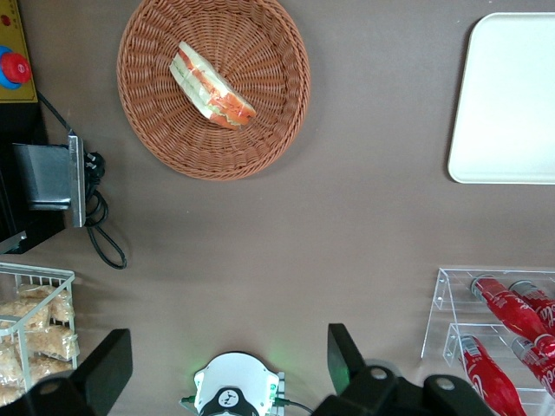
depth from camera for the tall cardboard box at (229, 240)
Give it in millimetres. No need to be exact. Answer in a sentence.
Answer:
I'd need a view that shows the tall cardboard box, and this one doesn't.
Give me the range from the camera to the sandwich at (212, 86). Give it in millimetres. No need to be exact. Answer in a sentence.
Answer:
Its depth is about 463 mm.
Can you tell if the cream tray is more than 980 mm away from the camera? Write 1 for yes and 0 for no.
Answer:
0
round reddish-brown wicker basket visible? Write 1 for yes and 0 for no.
Answer:
1
